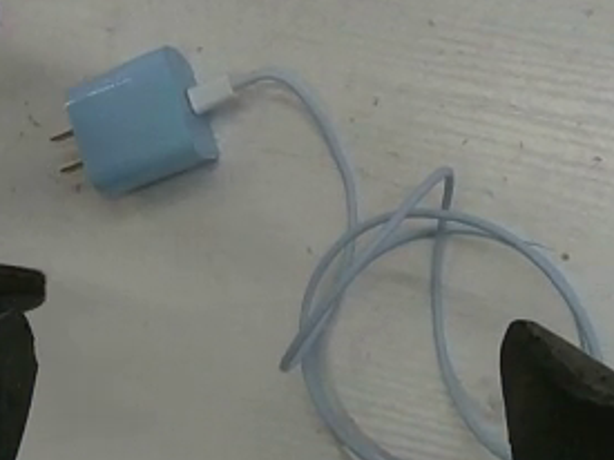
The spot at pixel (595, 56) lies at roughly 11.7 inches from the camera.
Comparing how far the spot at pixel (59, 289) and the spot at pixel (577, 427) are from the camera, the farther is the spot at pixel (59, 289).
The direct distance between the spot at pixel (237, 72) and the spot at pixel (59, 289) works out to 4.4 inches.
When the spot at pixel (521, 139) and the spot at pixel (12, 12) are compared by camera distance, the farther is the spot at pixel (12, 12).
Judging by eye, the spot at pixel (237, 72) is 12.9 inches from the camera.
